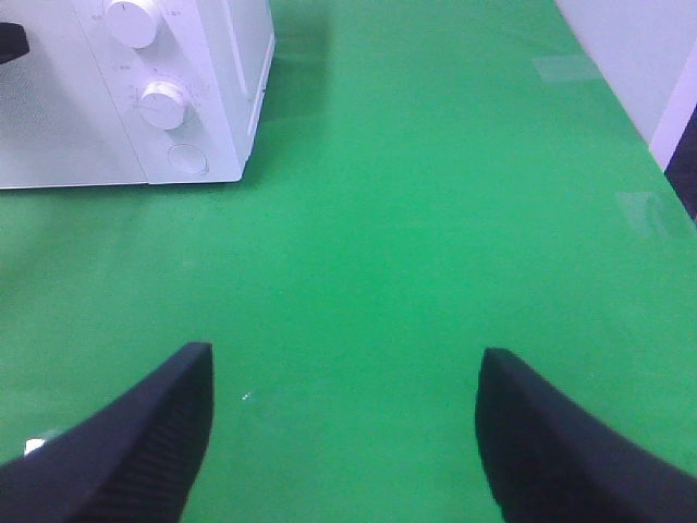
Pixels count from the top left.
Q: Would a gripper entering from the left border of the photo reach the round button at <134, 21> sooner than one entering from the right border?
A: Yes
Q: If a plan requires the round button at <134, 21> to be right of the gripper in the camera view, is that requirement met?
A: No
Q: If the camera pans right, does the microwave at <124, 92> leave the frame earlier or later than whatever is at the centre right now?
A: Earlier
